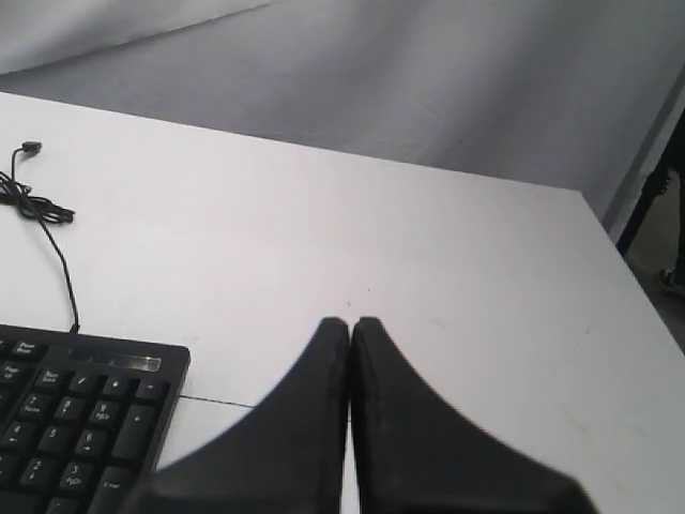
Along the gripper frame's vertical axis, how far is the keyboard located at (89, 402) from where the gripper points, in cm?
You'd move 12.4 centimeters down.

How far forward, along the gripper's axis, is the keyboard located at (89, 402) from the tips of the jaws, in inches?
Approx. 6.1 inches.

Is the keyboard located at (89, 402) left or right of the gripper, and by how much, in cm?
Roughly 14.5 centimeters to the left.

